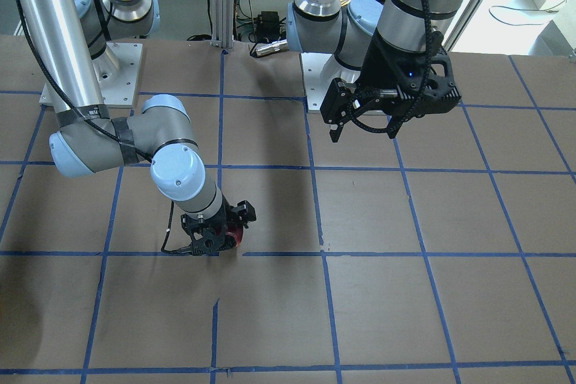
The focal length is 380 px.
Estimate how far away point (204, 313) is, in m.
0.79
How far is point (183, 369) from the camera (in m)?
0.73
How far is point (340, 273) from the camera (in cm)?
84.4
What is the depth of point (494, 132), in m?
1.08
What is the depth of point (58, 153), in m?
0.58
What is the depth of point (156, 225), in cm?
88.1
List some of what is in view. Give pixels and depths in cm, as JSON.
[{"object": "aluminium frame post", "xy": [221, 11], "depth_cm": 109.0}]
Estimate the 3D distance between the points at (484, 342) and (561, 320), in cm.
18.7
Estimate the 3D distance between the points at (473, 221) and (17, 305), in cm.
105.1
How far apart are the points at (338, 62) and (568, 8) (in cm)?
242.0
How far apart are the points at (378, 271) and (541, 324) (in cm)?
35.2
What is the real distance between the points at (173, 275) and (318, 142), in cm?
51.9
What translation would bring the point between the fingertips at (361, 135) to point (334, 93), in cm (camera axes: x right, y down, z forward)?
-6.1, -4.2, -8.4
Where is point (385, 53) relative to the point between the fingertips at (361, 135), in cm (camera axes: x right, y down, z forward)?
-1.7, -7.0, -14.7
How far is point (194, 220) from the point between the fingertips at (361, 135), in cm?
31.7
